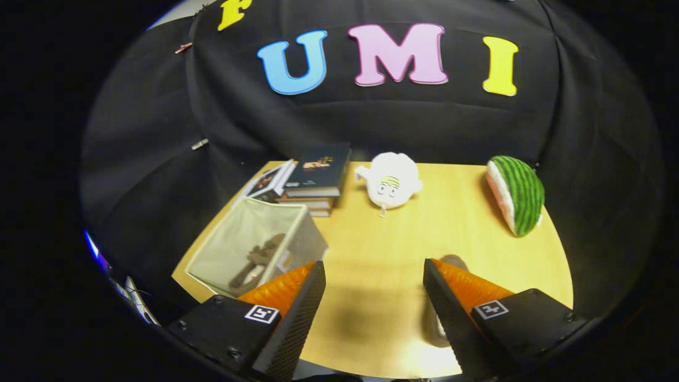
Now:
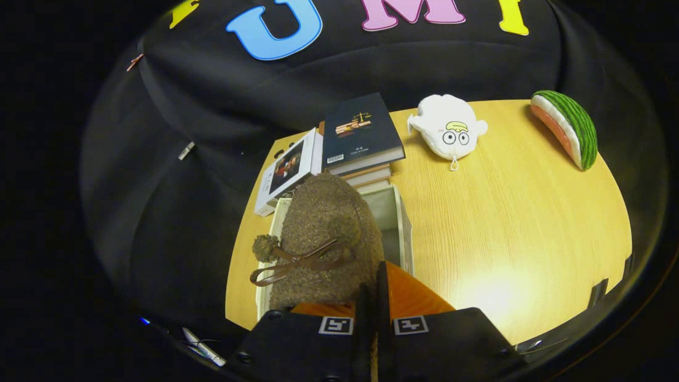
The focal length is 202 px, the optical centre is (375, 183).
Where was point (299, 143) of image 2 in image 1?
[279, 167]
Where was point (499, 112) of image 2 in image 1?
[453, 175]
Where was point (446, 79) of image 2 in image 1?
[419, 139]
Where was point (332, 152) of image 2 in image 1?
[293, 179]
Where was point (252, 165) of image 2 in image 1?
[245, 175]
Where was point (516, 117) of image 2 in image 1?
[469, 181]
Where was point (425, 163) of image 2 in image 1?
[363, 206]
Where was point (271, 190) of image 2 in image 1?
[247, 195]
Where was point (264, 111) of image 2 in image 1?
[267, 134]
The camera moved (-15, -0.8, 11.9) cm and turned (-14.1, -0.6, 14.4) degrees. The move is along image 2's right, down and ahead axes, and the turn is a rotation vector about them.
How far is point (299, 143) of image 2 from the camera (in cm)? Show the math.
Same point in image 1: (279, 167)
Lens distortion: too large to triangulate
Depth ≈ 50.8 cm
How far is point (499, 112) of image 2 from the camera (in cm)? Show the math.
Same point in image 1: (453, 175)
Lens distortion: too large to triangulate
Depth ≈ 52.9 cm
